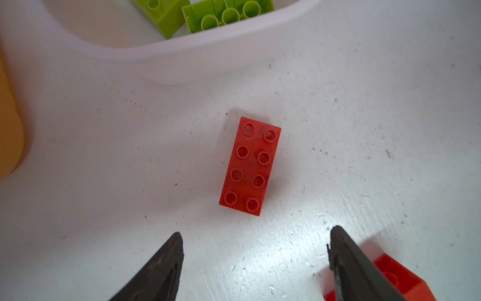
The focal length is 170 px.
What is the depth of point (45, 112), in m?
0.145
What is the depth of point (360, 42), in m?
0.146
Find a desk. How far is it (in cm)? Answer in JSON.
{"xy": [104, 156], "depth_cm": 14.4}
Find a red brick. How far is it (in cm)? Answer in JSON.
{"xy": [249, 166], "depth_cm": 12.5}
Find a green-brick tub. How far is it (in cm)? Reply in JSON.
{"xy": [155, 57], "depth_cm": 8.1}
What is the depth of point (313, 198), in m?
0.143
